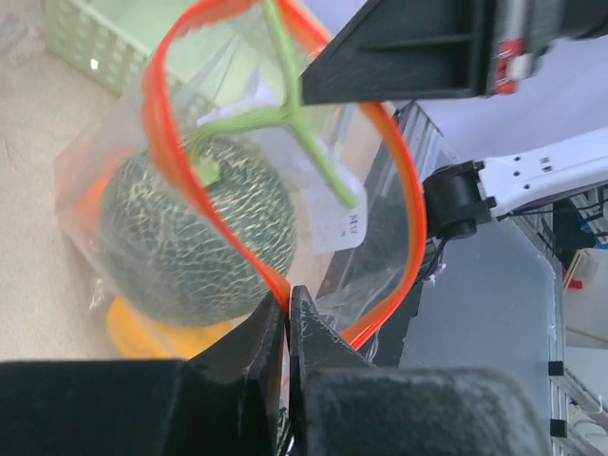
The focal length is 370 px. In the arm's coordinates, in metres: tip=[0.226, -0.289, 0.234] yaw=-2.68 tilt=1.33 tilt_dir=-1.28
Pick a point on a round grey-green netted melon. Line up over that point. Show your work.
Round grey-green netted melon: pixel (180, 246)
Where the gripper would land: (149, 351)
Error right in the image ~ -0.032 m (measured in the arm's xy plane; from this camera angle, the point appears right of the landing spot)
Error up in the image ~ 0.029 m
Image right, in the arm's axes = (cos(yaw), sin(yaw)) = (cos(-2.68), sin(-2.68)) = (-0.895, -0.445)
Image up, in the arm's axes = (-sin(yaw), cos(yaw)) = (0.445, -0.895)
Move = error right * image right + error up * image up = -0.032 * (-0.895, -0.445) + 0.029 * (0.445, -0.895) = (0.042, -0.012) m
Target = tip + move = (0.226, -0.289) + (0.042, -0.012) = (0.268, -0.301) m
Distance to move = sqrt(0.042**2 + (-0.012)**2) = 0.044 m
Lined up already (within 0.02 m)? 0.044 >= 0.02, so no
